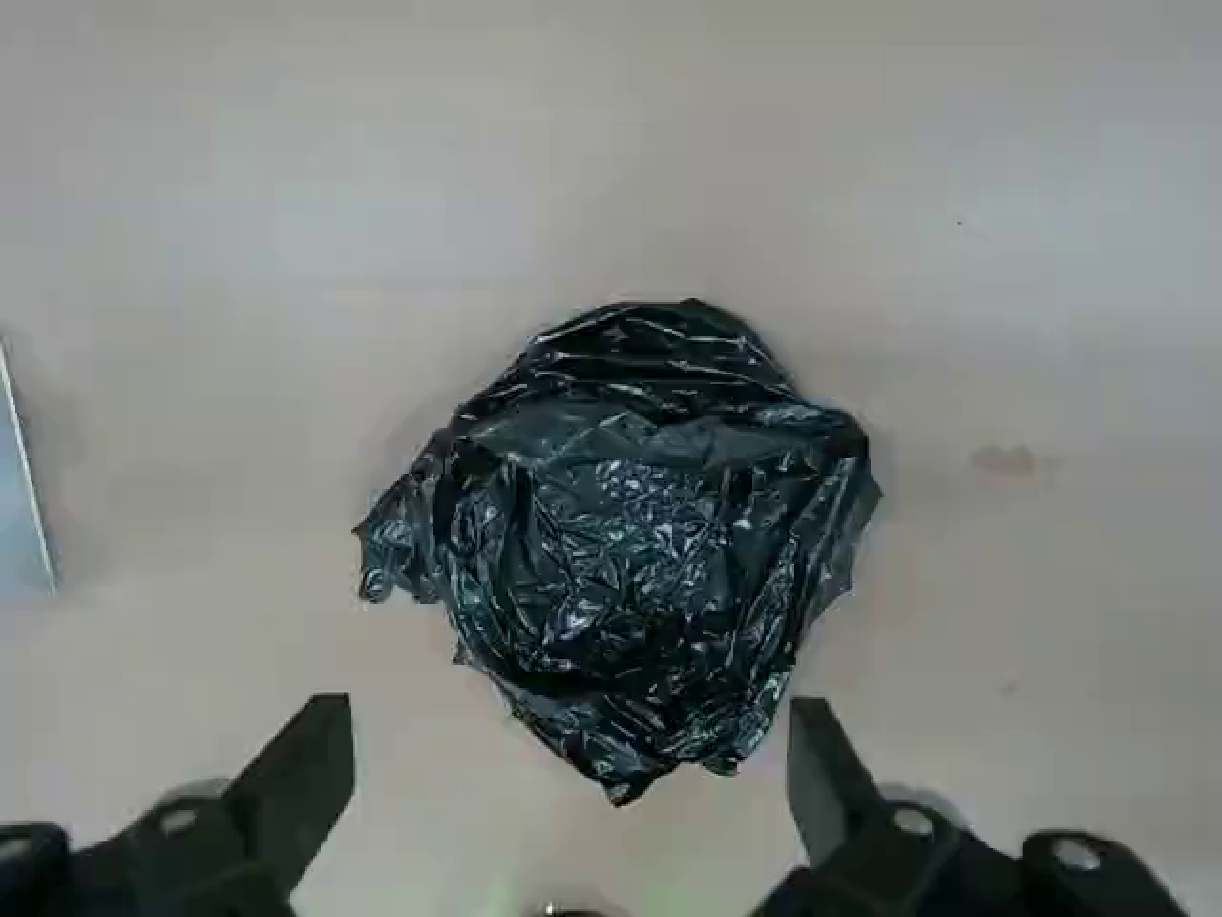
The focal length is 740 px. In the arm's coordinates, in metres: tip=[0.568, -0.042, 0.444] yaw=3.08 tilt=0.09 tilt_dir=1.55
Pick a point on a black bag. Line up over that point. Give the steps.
Black bag: pixel (634, 520)
Where the gripper would land: (607, 444)
Gap right in the picture ~ 0.018 m
Gap up in the picture ~ -0.087 m
Picture right, in the arm's axes = (cos(yaw), sin(yaw)) = (cos(3.08), sin(3.08)) = (-0.998, 0.062)
Picture up, in the arm's axes = (-sin(yaw), cos(yaw)) = (-0.062, -0.998)
Move = gap right * picture right + gap up * picture up = 0.018 * (-0.998, 0.062) + (-0.087) * (-0.062, -0.998) = (-0.013, 0.088) m
Target = tip + move = (0.568, -0.042) + (-0.013, 0.088) = (0.555, 0.046) m
Distance to move = sqrt((-0.013)**2 + 0.088**2) = 0.089 m
Lined up to begin with (within 0.02 m)? 0.089 >= 0.02, so no
